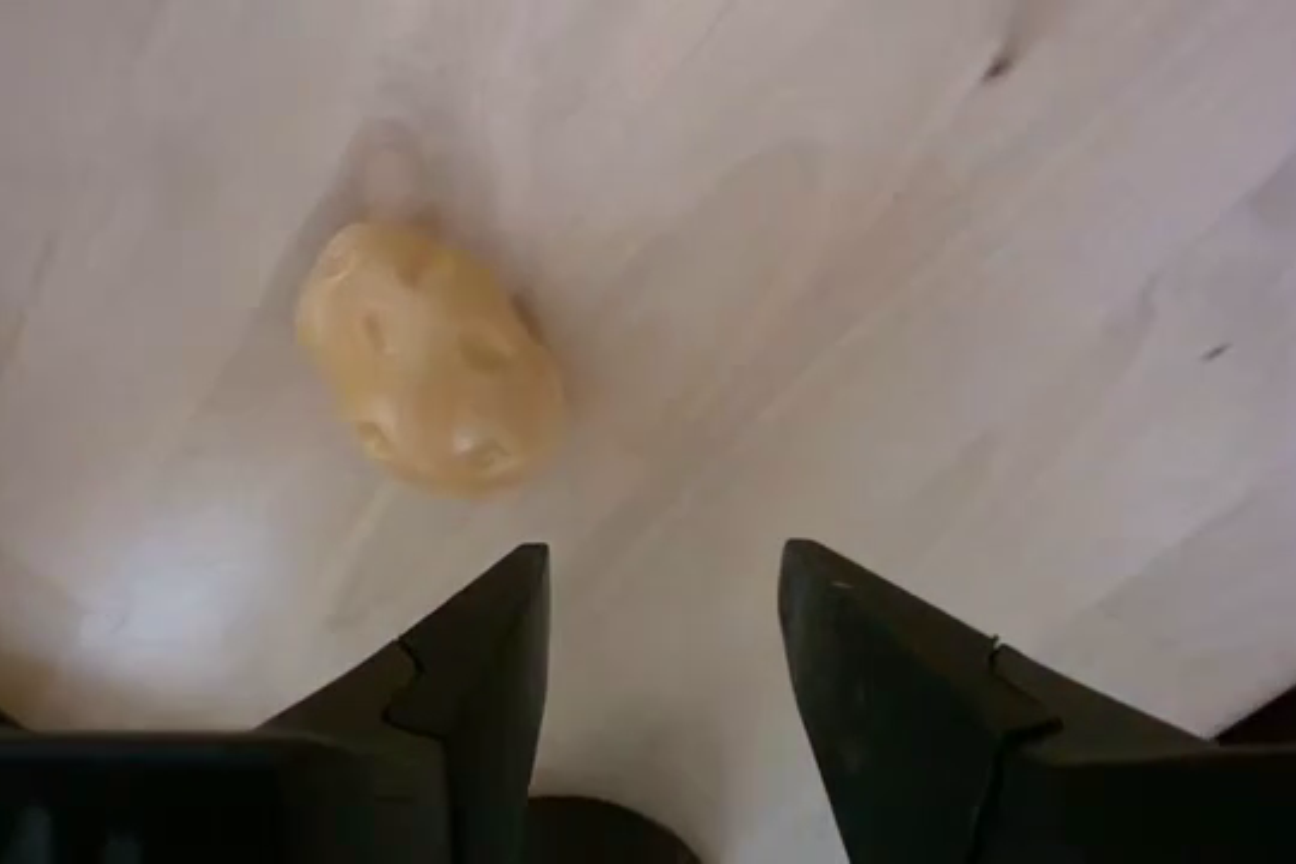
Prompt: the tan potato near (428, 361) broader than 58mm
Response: no

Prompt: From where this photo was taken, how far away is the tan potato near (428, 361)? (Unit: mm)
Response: around 139mm

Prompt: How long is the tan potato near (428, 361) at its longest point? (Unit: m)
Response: around 0.06m

